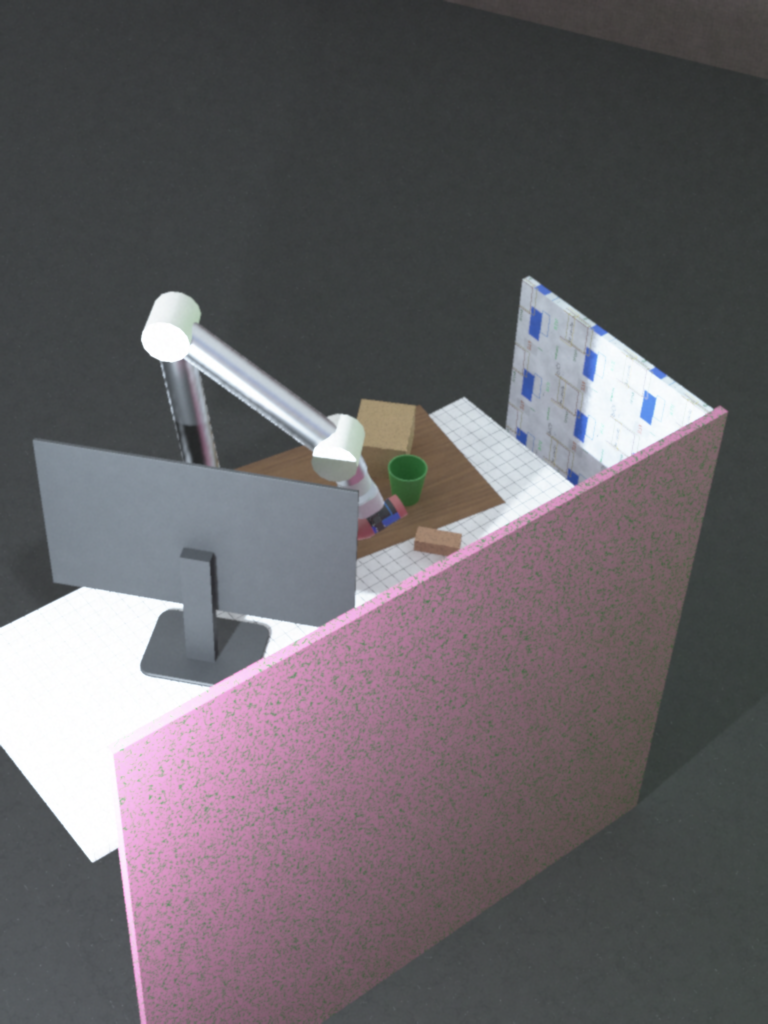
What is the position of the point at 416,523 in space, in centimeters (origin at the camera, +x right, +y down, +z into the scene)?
(6.7, 2.4, 346.3)

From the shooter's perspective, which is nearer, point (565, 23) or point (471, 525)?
point (471, 525)

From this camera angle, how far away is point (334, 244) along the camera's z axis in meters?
5.506

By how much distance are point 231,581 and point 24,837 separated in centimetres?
111.9

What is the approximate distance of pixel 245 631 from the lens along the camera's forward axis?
322.0 cm

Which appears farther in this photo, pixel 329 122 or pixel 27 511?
pixel 329 122

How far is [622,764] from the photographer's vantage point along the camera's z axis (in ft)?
12.239

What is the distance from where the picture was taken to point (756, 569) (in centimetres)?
449.8

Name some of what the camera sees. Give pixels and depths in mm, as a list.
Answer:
- box (385, 434): 3530 mm

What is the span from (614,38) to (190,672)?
13.796ft

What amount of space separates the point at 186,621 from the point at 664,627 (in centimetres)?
100.6

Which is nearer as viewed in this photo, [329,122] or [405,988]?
[405,988]

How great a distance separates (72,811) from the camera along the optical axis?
114.94 inches

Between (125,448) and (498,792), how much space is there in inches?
71.70

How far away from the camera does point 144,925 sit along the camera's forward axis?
281.6cm

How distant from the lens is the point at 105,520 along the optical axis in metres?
2.991

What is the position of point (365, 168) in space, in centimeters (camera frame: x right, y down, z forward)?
(-6.4, -119.2, 583.9)

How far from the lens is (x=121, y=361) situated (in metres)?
5.034
